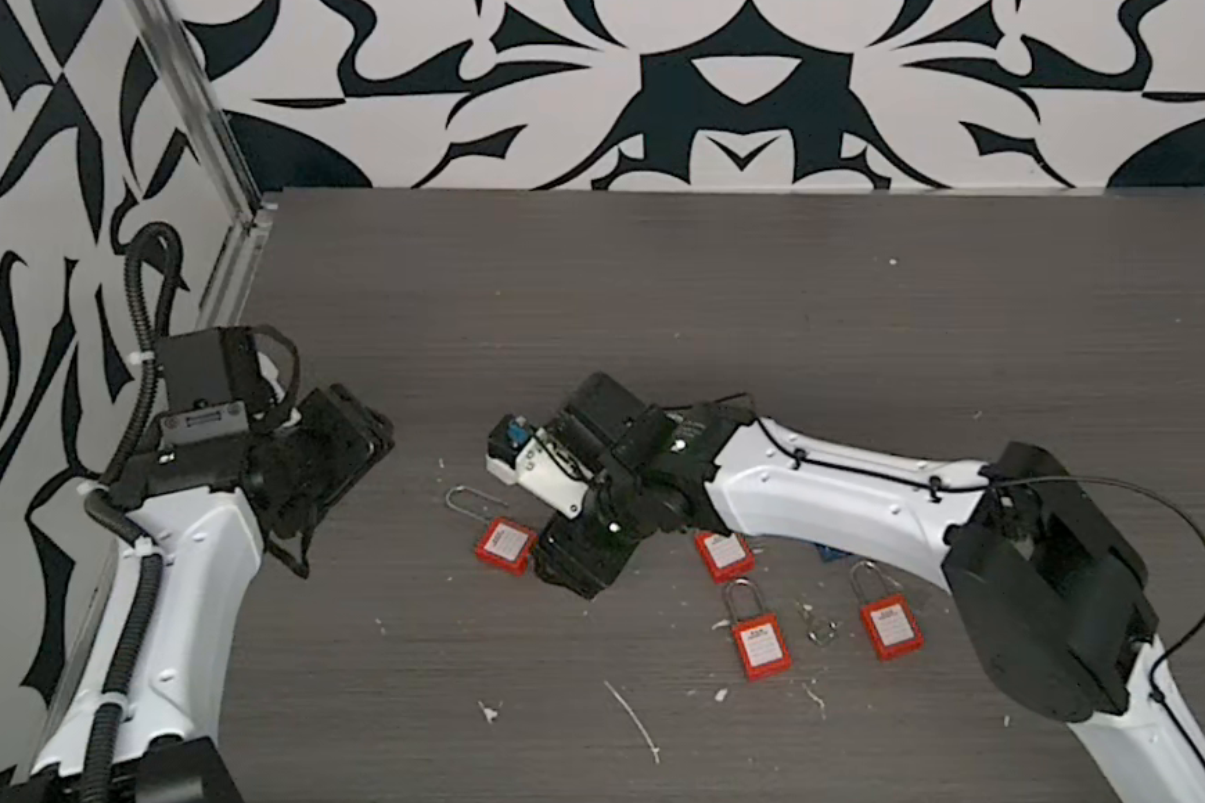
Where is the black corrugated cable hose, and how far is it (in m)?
(105, 508), 0.601 m
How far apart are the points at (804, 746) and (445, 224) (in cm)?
72.6
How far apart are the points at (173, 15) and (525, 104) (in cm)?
36.9
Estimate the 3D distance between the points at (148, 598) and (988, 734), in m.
0.646
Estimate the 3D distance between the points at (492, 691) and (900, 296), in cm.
60.5
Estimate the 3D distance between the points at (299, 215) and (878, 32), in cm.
70.5
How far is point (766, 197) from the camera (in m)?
1.263
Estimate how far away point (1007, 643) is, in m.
0.551
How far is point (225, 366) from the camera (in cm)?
66.5
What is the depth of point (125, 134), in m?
1.050
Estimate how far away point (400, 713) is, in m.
0.874
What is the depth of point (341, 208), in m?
1.257
